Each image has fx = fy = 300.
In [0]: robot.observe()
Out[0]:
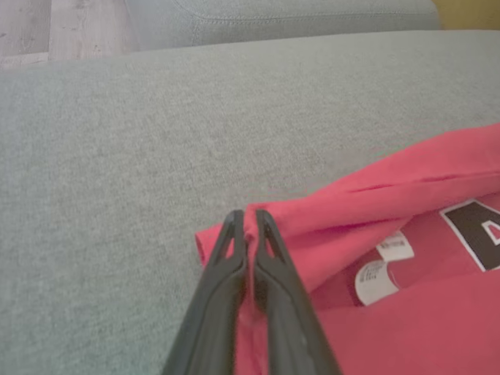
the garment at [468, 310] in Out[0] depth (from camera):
14.3 cm
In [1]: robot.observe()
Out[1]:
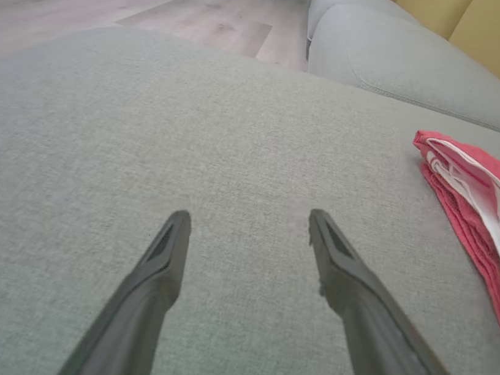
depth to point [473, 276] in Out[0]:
15.6 cm
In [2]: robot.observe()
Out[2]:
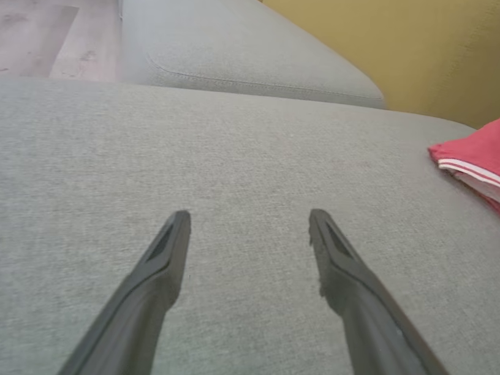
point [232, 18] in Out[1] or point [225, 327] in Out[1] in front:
point [225, 327] in Out[1]
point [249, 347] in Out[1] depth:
14.6 cm
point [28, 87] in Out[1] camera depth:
25.8 cm
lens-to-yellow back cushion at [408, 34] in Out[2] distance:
69.6 cm
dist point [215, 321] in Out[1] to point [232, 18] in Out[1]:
232.9 cm
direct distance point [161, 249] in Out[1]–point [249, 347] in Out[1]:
8.9 cm
